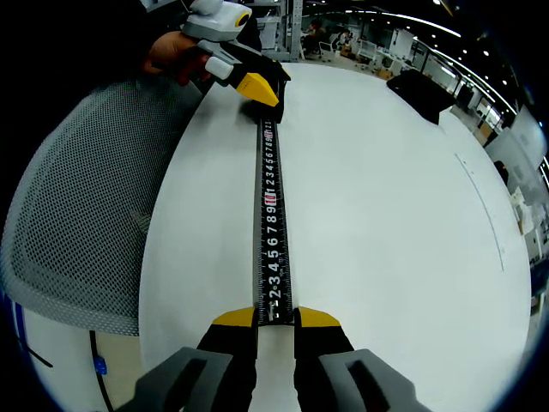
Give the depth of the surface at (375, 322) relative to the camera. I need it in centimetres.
Approximately 12.0 centimeters
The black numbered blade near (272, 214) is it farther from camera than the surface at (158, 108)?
No
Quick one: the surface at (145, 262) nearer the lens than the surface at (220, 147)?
Yes
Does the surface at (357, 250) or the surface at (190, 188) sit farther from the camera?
The surface at (190, 188)
